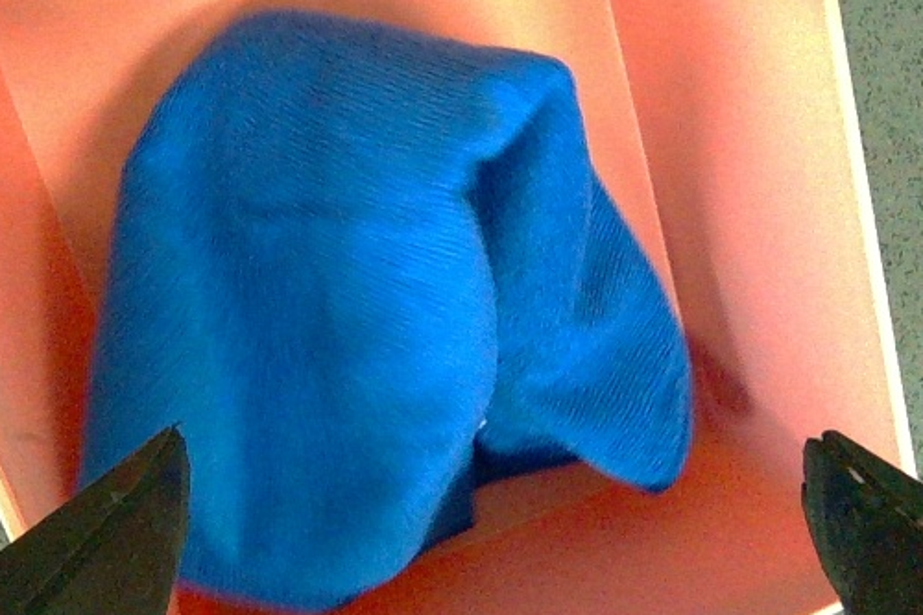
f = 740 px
To be in line with the bin located at <719, 204>, the fingertips should slide 9.2 centimeters to the right.
The forward offset of the bin located at <719, 204> from the gripper's fingertips along the gripper's axis is 15.5 centimeters.
